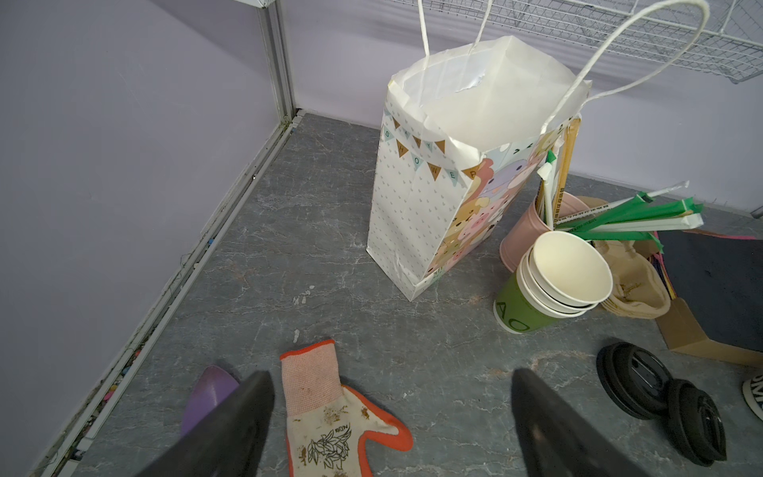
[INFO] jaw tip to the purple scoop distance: 31.4 cm
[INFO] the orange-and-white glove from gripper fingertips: 26.0 cm
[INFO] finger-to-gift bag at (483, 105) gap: 40.1 cm
